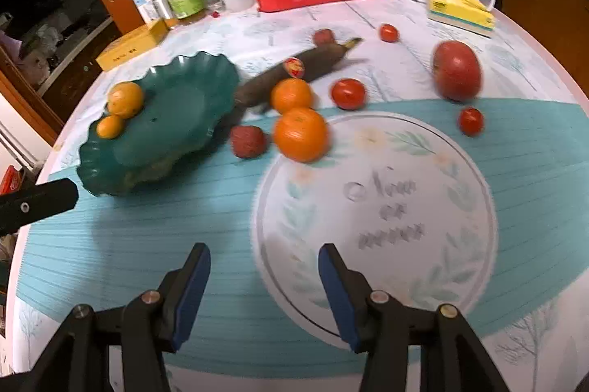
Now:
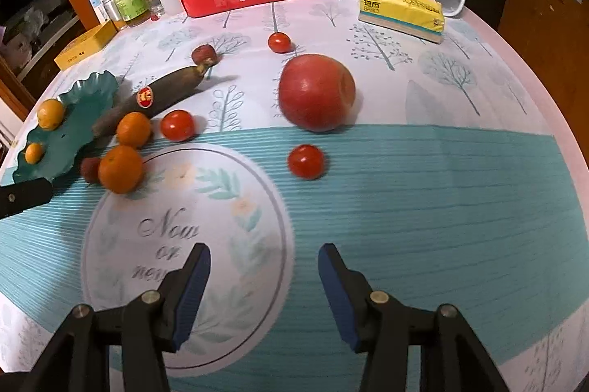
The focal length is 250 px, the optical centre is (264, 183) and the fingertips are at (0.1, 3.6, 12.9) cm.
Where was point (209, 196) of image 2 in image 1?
[410, 153]
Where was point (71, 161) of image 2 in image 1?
[201, 136]
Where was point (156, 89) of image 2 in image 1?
[304, 61]
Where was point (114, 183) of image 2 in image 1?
[309, 146]
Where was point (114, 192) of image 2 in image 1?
[295, 162]
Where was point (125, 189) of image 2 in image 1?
[318, 153]
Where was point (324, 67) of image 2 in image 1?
[468, 51]
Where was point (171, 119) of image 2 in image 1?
[343, 86]
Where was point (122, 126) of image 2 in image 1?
[283, 92]
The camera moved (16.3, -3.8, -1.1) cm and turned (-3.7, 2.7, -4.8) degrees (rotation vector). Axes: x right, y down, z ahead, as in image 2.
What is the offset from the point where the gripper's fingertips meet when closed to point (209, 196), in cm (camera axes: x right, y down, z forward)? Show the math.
In image 1: (410, 153)
Lens distortion: too large to triangulate
Estimated depth: about 20.2 cm
Right of the camera = (x - centre x) * depth / focal length = (209 - 264) * 20.2 / 250 = -4.4 cm
Down from the camera = (y - centre y) * depth / focal length = (196 - 183) * 20.2 / 250 = 1.1 cm
Offset = (right, down, depth) - fingertips = (-4.4, 1.1, 20.2) - (0.1, 3.6, 12.9) = (-4.5, -2.5, 7.3) cm
Is that point where the fingertips would close? no
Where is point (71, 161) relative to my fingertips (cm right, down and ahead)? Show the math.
In image 1: (201, 136)
Lens distortion: too large to triangulate
Estimated depth: about 22.7 cm
Right of the camera: about -22.6 cm
Down from the camera: about -2.6 cm
Offset = (right, down, depth) - fingertips = (-22.6, -2.6, 22.7) - (0.1, 3.6, 12.9) = (-22.7, -6.2, 9.8) cm
Is that point where the fingertips would close? no
